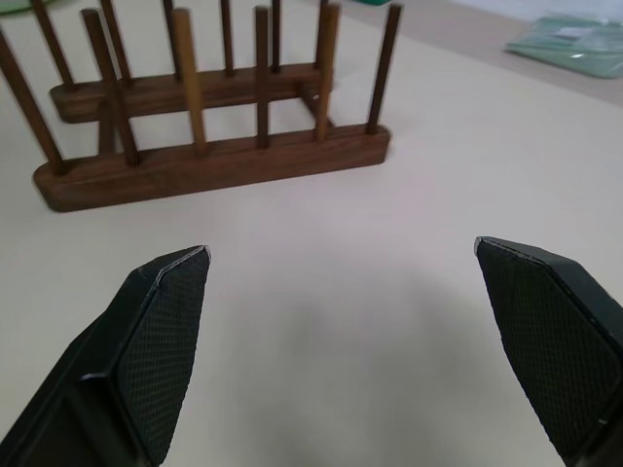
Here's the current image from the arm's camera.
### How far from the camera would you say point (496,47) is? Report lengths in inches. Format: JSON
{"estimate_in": 18.0}

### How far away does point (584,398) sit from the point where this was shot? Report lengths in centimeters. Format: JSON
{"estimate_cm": 6.3}

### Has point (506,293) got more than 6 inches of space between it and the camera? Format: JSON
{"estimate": false}

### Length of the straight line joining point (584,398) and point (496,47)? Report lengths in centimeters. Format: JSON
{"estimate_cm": 50.1}

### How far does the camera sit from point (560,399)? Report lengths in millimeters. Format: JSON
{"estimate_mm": 69}

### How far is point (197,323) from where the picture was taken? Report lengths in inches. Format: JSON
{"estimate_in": 3.7}

